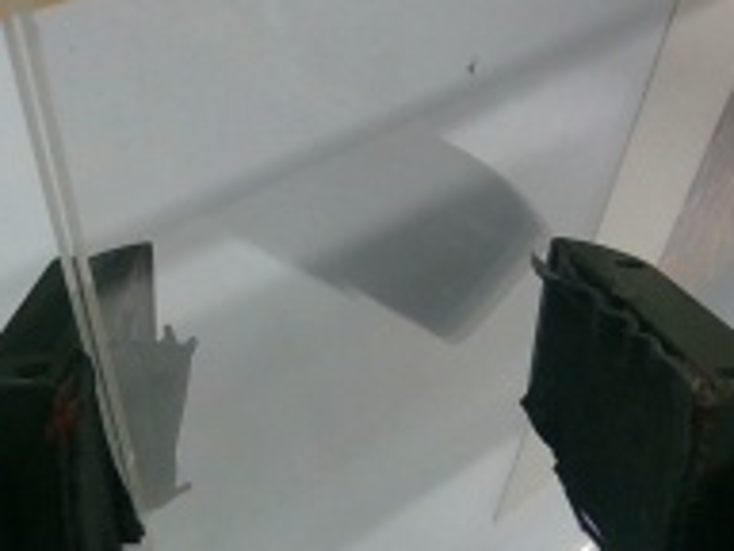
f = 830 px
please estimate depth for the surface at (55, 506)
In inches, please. 2.9
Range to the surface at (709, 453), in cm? 7.5
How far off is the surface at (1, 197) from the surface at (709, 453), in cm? 24.5
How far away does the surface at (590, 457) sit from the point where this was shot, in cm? 9.0
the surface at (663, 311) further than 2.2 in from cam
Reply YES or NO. YES.
